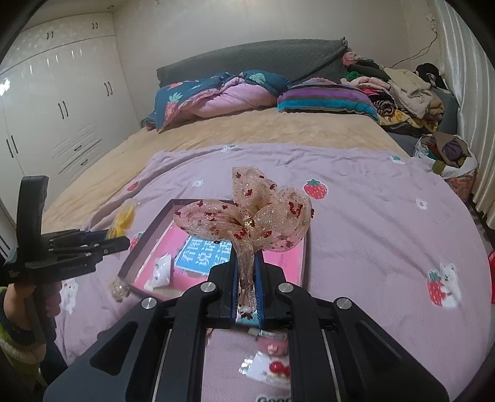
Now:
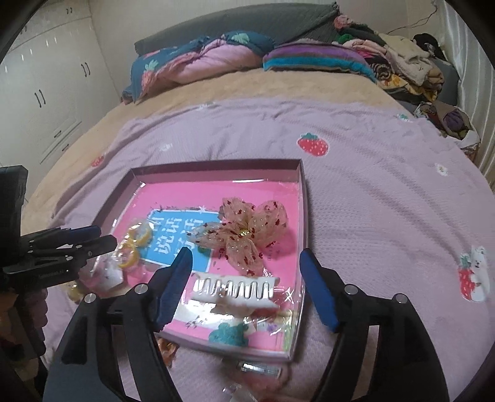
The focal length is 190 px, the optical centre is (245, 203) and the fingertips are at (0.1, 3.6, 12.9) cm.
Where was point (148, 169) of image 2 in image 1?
[186, 201]
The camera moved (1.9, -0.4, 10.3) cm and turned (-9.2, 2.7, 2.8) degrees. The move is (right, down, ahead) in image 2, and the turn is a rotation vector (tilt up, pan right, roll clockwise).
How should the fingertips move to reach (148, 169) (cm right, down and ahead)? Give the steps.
In image 1: (186, 201)
Lens distortion: too large to triangulate
Estimated depth ~ 30.3 cm
Right of the camera ~ -17.3 cm
Down from the camera ~ -5.9 cm
From the fingertips = (right, down, depth) - fingertips = (-17.3, -5.9, 30.3) - (0.1, 3.6, 12.9) = (-17.4, -9.5, 17.4) cm
Between the fingers? no
